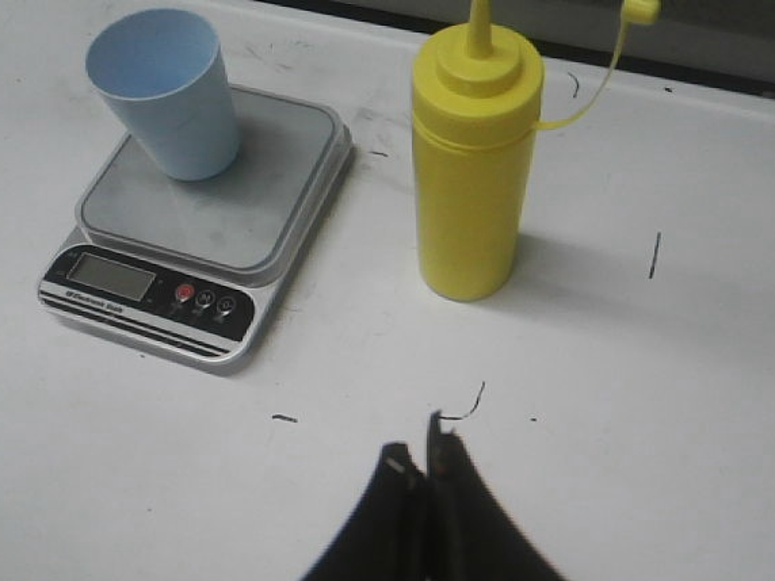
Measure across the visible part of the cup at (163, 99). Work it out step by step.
Real span ~ 6.6 cm
Endpoints: (126, 125), (221, 60)
Span in pixels = sqrt((221 - 126)**2 + (125 - 60)**2) = 115 px
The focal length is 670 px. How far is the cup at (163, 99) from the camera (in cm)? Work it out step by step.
Distance from the camera = focal length * real span / span in pixels = 670 * 6.6 / 115 = 38.5 cm
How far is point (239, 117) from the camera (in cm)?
46.4
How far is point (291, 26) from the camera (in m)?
0.566
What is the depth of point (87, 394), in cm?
40.9
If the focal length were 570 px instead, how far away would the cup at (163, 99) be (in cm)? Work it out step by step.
Distance from the camera = focal length * real span / span in pixels = 570 * 6.6 / 115 = 32.7 cm
